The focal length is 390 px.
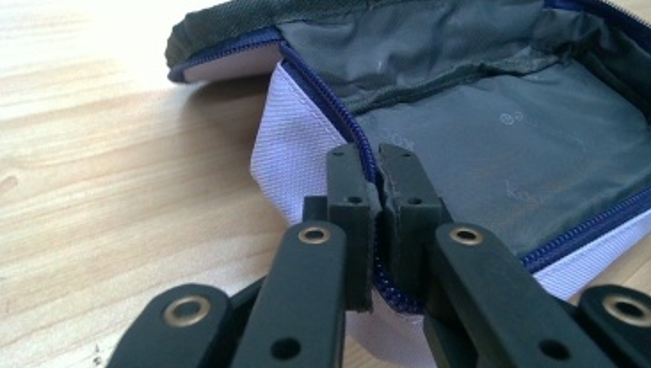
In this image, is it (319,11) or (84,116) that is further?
(84,116)

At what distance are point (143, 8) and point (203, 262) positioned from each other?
0.19m

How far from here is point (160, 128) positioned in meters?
0.20

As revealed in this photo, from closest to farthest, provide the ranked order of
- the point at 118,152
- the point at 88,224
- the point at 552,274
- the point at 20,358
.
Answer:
the point at 552,274, the point at 20,358, the point at 88,224, the point at 118,152

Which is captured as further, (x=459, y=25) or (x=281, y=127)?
(x=459, y=25)

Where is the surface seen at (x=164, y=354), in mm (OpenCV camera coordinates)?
(-22, 23, 53)

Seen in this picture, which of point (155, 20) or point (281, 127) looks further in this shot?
point (155, 20)

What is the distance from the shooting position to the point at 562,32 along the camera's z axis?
0.680ft

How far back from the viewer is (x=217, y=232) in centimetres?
17.7

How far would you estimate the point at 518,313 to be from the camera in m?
0.05

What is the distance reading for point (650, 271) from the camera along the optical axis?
0.21 m

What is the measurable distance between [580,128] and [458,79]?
64 mm

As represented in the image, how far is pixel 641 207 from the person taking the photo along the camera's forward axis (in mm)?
127

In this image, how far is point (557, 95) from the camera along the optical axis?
19.4 cm

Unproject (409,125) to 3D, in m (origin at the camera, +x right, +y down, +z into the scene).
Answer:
(0.036, -0.025, 0.164)

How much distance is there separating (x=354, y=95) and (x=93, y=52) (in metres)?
0.17

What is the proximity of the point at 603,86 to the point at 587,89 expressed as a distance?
0.041 ft

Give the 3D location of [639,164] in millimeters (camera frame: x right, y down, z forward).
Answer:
(146, -9, 171)

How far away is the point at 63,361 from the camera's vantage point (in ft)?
0.46

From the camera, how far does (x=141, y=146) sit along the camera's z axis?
0.20m

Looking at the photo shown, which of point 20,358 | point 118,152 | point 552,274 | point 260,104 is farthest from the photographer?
point 260,104

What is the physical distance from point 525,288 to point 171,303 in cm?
5.5

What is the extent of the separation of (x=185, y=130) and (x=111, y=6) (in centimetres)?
12.1
